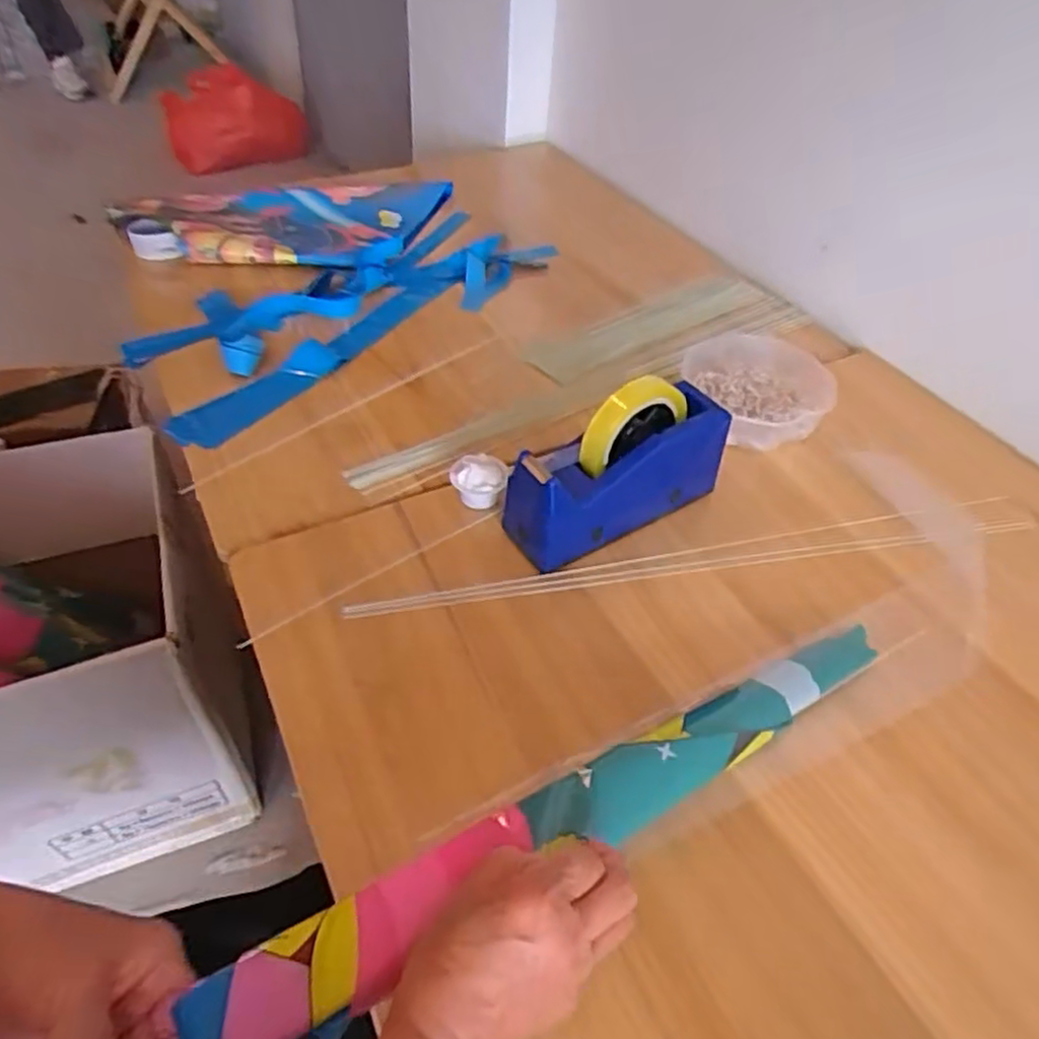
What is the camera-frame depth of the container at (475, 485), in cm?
67.1
